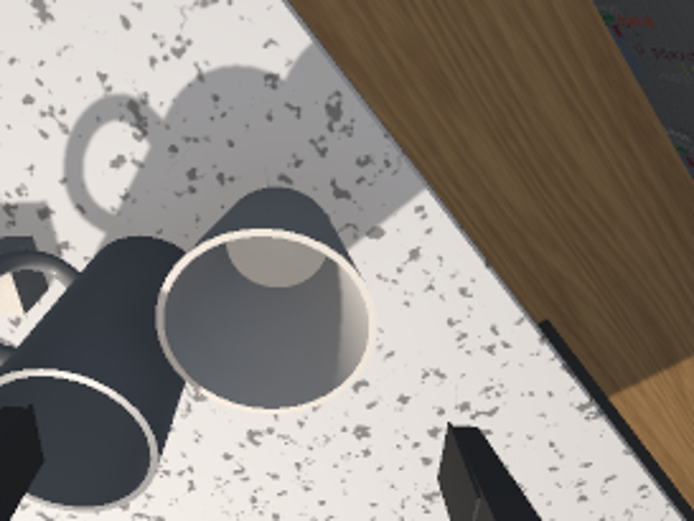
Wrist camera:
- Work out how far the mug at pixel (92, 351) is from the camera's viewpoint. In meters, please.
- As far as I can tell, the mug at pixel (92, 351) is 0.178 m from the camera.
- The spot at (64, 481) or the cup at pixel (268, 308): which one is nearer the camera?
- Comparing the spot at (64, 481) with the cup at pixel (268, 308), the nearer to the camera is the spot at (64, 481).
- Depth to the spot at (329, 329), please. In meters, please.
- The depth of the spot at (329, 329) is 0.240 m.
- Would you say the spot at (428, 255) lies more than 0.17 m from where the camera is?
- yep
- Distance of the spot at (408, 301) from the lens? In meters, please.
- From the lens, the spot at (408, 301) is about 0.296 m away.
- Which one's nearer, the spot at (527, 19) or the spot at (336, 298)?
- Of the spot at (527, 19) and the spot at (336, 298), the lower depth value goes to the spot at (336, 298).
